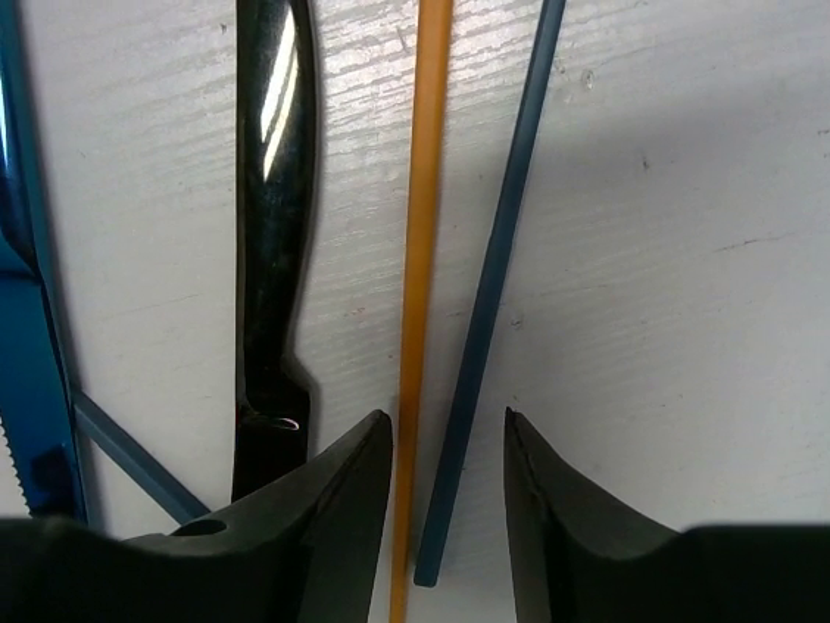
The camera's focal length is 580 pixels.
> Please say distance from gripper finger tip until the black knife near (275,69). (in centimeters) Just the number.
9.1
